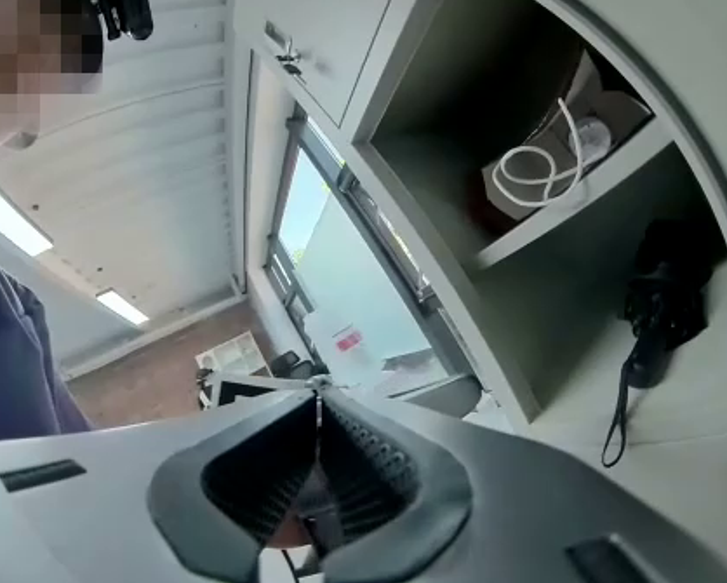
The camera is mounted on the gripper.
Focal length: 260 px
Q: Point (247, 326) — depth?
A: About 3.84 m from the camera.
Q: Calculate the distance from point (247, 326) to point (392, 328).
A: ~2.83 m
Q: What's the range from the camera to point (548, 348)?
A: Depth: 0.33 m.
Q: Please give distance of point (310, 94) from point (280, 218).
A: 2.54 m or so.
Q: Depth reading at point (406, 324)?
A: Looks like 1.68 m.
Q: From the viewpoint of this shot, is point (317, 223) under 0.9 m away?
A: No.
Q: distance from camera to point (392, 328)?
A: Approximately 1.83 m.
